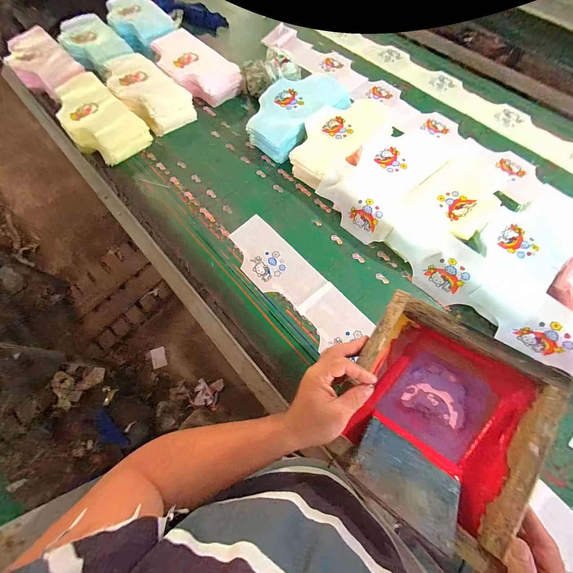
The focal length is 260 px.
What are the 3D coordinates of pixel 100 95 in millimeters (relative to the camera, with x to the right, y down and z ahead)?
(-555, -569, 762)

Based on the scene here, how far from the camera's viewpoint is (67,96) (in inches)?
29.80

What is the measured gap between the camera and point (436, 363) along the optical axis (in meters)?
0.398

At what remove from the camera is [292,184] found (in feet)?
2.411

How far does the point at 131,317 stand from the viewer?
142.9 centimetres

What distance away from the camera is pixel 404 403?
0.393m

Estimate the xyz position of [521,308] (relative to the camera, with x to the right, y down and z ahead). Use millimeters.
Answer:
(470, 44, 512)

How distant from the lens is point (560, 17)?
3.411 ft

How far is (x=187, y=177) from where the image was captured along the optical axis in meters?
0.746

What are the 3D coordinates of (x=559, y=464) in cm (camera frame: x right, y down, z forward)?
(49.9, 32.6, 46.8)

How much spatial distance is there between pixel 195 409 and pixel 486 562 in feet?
4.062

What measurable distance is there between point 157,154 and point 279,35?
2.285 feet

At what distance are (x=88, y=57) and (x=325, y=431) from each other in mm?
1287

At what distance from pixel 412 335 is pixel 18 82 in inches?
56.56

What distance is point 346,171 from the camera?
650mm

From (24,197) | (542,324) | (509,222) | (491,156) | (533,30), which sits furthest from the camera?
(24,197)

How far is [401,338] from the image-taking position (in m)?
0.417

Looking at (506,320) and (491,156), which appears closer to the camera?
(506,320)

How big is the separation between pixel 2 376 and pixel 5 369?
0.087 ft

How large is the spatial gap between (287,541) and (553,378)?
1.224 ft

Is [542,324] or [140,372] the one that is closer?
[542,324]

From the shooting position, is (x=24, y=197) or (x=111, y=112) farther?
(x=24, y=197)

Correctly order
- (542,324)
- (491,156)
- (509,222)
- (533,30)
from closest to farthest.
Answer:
(542,324), (509,222), (491,156), (533,30)
